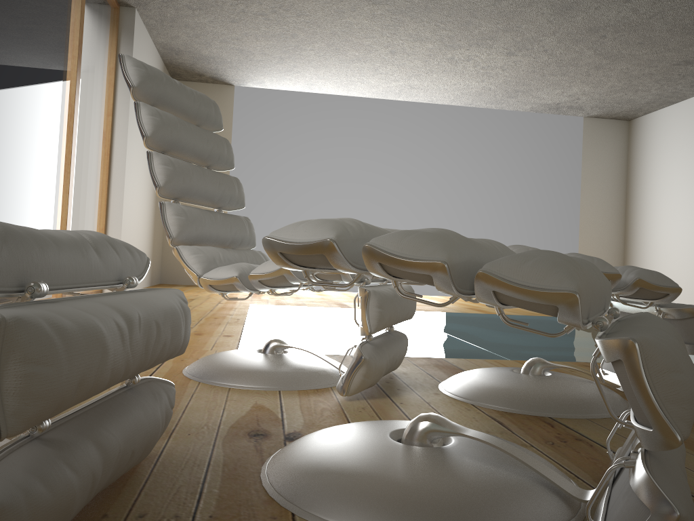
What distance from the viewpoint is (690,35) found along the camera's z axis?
513 centimetres

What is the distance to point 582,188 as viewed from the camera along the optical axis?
793cm

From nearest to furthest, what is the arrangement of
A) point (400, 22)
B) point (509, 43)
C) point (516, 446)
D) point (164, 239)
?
point (516, 446) < point (400, 22) < point (509, 43) < point (164, 239)

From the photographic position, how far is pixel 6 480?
24.0 inches

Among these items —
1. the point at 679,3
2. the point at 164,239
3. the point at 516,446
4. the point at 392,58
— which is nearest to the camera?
the point at 516,446

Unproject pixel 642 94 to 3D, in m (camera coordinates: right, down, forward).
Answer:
(3.37, -1.69, 6.86)

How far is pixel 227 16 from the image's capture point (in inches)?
206

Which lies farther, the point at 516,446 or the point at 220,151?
the point at 220,151

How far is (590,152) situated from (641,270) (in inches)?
274

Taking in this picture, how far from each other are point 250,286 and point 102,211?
373 centimetres

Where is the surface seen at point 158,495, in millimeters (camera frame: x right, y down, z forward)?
(-284, 382, 907)

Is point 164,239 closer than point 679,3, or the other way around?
point 679,3

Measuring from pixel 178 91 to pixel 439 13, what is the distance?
351cm

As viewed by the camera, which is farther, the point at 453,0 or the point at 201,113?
the point at 453,0

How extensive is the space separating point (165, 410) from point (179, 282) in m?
6.38

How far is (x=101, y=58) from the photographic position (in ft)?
15.6

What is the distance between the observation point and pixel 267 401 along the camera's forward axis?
60.4 inches

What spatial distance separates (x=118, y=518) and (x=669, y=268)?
7508 millimetres

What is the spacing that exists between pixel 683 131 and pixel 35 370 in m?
7.79

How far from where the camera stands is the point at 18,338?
58 cm

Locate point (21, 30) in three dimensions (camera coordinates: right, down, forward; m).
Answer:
(-1.74, -1.13, 3.21)

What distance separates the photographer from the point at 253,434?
1.25m

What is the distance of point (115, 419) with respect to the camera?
34.0 inches
